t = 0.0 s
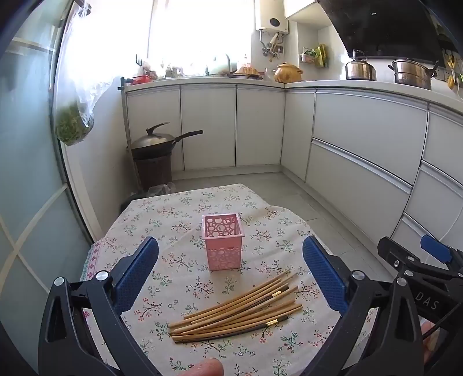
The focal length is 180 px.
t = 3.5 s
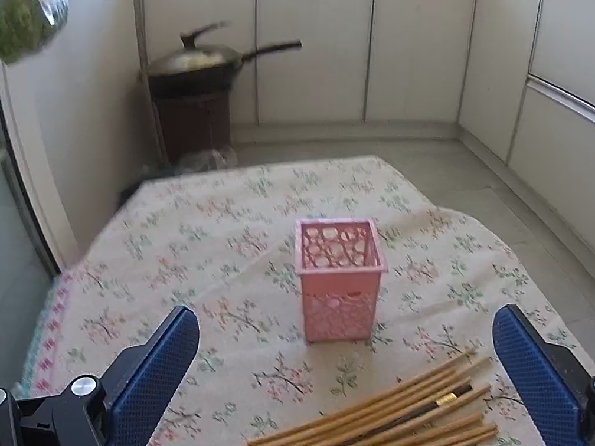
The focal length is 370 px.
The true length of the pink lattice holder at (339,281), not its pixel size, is 12 cm.
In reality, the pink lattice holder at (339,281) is 7 cm wide.
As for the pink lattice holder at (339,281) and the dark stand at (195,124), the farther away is the dark stand.
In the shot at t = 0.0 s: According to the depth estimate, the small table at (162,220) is 50 cm from the camera.
